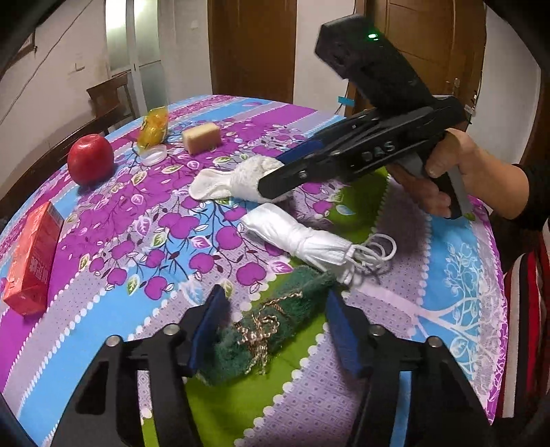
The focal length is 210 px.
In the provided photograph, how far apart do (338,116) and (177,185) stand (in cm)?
36.5

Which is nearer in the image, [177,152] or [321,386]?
[321,386]

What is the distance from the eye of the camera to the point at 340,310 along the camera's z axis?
9.3 centimetres

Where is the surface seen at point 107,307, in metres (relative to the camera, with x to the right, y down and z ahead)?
(-0.122, 0.054, 0.111)

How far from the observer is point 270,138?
283 mm

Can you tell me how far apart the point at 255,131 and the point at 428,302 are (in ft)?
1.024

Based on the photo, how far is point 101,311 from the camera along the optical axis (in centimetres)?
10.8

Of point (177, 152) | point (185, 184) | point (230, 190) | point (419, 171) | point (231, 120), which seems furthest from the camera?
point (231, 120)

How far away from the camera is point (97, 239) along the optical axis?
0.496ft

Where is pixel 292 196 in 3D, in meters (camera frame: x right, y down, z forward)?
(0.017, -0.034, 0.192)

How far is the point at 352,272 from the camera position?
0.128 m

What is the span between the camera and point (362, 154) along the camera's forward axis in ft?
0.356

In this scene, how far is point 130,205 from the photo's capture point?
182mm

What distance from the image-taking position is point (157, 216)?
0.564ft

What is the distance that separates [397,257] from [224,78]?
2177 mm

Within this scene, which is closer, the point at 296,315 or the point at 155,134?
the point at 296,315

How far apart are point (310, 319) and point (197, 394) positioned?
8.1 cm
